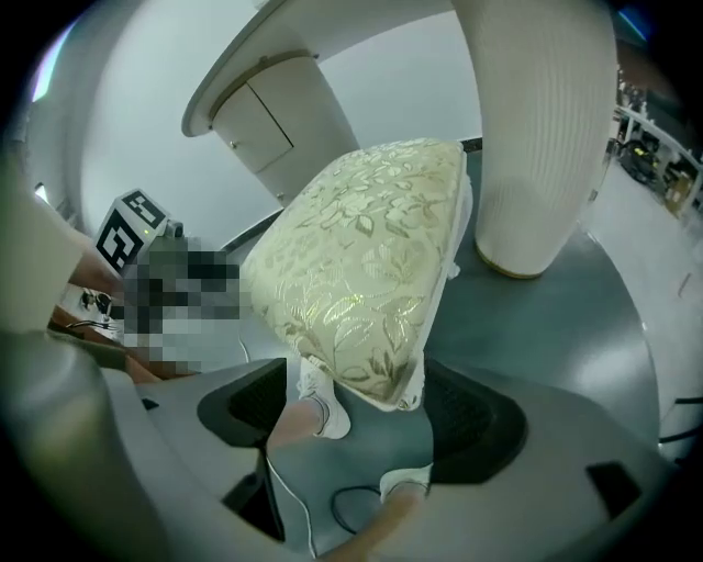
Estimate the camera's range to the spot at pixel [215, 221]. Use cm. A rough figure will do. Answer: 118 cm
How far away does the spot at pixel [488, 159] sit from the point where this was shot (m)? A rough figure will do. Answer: 0.27 m
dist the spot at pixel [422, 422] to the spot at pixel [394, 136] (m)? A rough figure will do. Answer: 1.31 m
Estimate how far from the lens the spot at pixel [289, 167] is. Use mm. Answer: 430 mm
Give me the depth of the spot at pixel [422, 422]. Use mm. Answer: 345 mm
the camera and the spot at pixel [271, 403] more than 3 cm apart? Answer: yes
